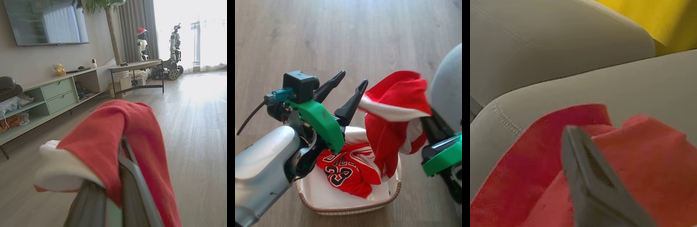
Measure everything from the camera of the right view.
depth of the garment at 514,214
189 mm

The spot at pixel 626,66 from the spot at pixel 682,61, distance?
189 mm

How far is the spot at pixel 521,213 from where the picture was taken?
188 mm

